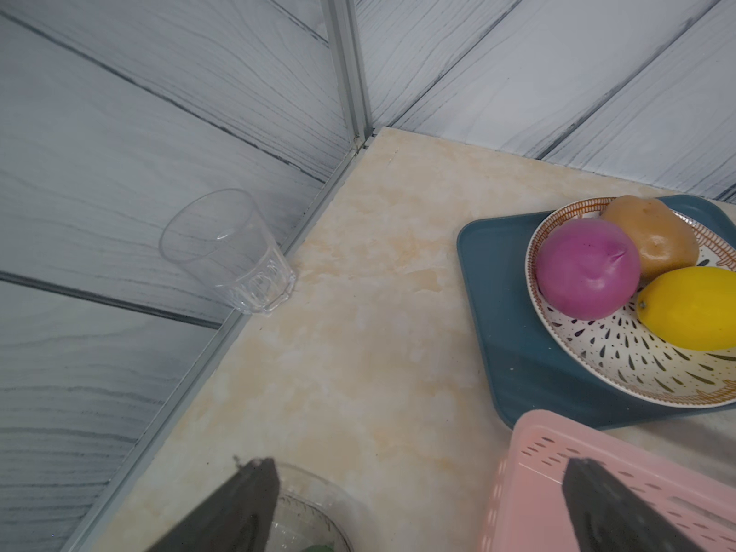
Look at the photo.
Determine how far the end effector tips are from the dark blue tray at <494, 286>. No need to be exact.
It's 25 cm.
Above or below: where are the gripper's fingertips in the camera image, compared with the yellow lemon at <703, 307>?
The gripper's fingertips appear below the yellow lemon at <703, 307> in the camera image.
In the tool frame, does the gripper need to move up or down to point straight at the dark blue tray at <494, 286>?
In the gripper's frame, the vertical direction toward the dark blue tray at <494, 286> is down.
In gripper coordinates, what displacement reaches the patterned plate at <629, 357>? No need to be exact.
Move the gripper 19 cm to the right, 9 cm down and 15 cm forward.
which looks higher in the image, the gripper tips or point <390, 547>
In the image, the gripper tips appear higher than point <390, 547>.
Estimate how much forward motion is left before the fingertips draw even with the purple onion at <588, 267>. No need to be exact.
Close to 16 cm.
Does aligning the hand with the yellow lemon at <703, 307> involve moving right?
Yes
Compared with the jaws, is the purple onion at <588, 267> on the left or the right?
I'm going with right.
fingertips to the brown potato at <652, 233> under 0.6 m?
Yes
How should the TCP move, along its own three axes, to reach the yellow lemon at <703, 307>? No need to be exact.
In the end effector's frame, the offset from the fingertips to the yellow lemon at <703, 307> is 23 cm to the right, 3 cm down and 14 cm forward.
